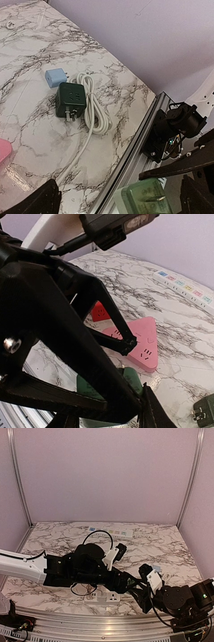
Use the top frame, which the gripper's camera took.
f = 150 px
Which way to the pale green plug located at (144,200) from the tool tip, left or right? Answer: The pale green plug located at (144,200)? right.
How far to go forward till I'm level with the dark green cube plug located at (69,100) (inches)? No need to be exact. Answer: Around 8 inches to go.
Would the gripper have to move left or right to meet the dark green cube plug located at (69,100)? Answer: left
